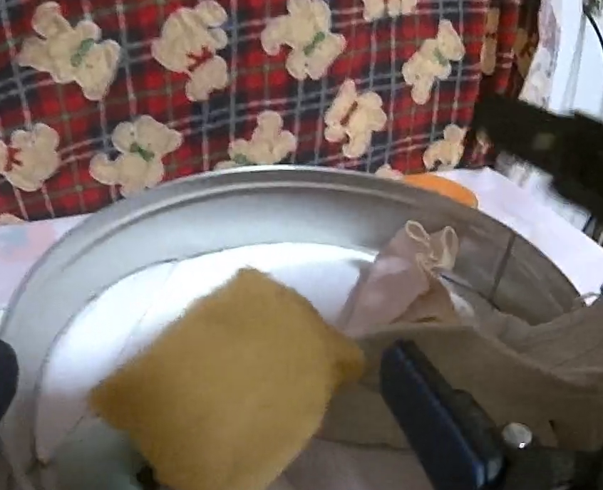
A string stretched from the spot at pixel (460, 25) to the spot at pixel (216, 256) would measure 340 mm.
A string stretched from the spot at pixel (395, 243) to the spot at pixel (48, 288) would measure 201 mm.
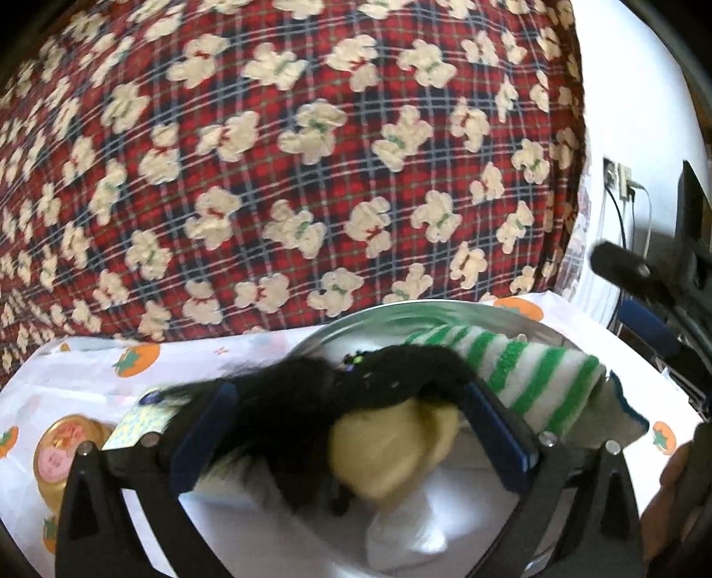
A string stretched from the spot at pixel (439, 284) to the spot at pixel (193, 343) would measure 383 mm.
A string stretched from the spot at pixel (188, 177) to the spot at pixel (519, 410) would measure 379 mm.
